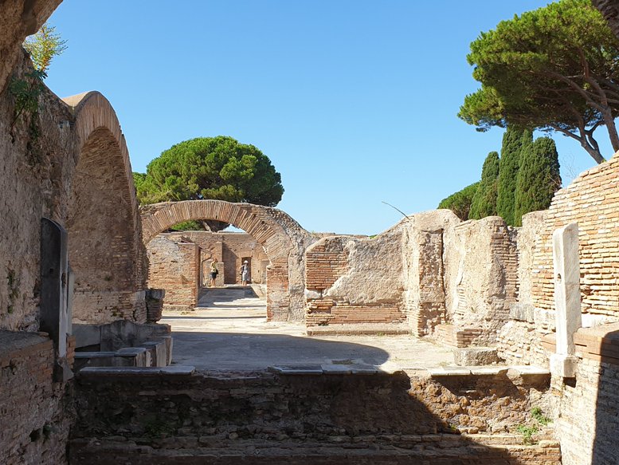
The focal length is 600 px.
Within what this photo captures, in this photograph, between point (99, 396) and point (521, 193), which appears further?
point (521, 193)

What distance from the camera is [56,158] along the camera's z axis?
493 centimetres

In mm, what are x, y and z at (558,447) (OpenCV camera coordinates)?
(2122, 1832, 5141)

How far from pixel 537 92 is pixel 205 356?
360 inches

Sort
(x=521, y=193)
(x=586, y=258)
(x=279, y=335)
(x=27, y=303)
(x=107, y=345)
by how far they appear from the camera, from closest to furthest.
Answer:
(x=27, y=303) < (x=586, y=258) < (x=107, y=345) < (x=279, y=335) < (x=521, y=193)

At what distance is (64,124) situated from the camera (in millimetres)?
5219

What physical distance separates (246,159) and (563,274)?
26.2m

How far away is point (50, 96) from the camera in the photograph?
491 cm

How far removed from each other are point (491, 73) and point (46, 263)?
34.9 feet

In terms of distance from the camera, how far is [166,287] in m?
16.5

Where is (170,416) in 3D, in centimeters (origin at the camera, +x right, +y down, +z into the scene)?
(-120, 159, 514)

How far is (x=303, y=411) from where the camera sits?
5.21 m

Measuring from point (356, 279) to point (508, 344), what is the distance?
4718 millimetres

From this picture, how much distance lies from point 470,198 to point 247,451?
2271cm

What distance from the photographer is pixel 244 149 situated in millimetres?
31522

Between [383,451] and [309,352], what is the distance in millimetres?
3397

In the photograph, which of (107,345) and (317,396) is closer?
(317,396)

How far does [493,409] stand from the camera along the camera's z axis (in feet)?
17.5

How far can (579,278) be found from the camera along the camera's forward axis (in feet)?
18.4

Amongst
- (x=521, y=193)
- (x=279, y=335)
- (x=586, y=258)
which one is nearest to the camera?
(x=586, y=258)

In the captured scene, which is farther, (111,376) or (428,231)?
(428,231)

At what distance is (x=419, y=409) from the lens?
5.26 m

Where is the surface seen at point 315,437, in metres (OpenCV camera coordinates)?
(0.05, 1.77, 5.17)
